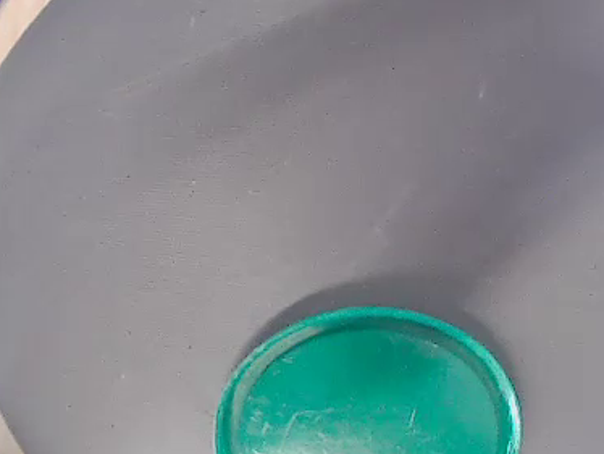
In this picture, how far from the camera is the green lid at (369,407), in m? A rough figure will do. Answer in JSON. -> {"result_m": 0.11}
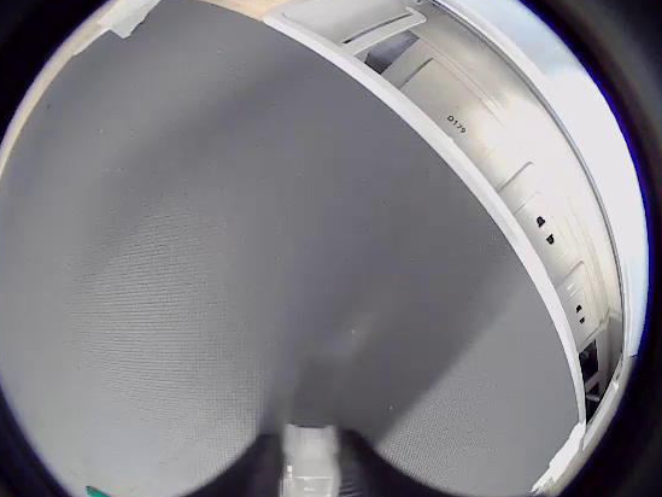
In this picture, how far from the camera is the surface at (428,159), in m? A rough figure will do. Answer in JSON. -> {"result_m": 0.08}
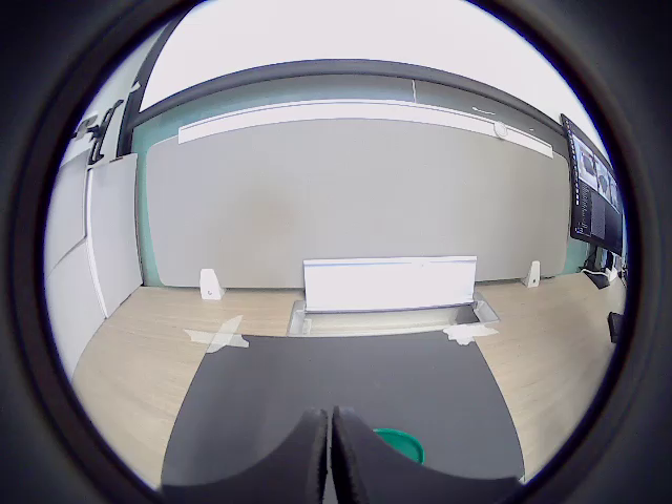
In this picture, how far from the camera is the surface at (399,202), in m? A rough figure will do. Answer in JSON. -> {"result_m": 0.47}
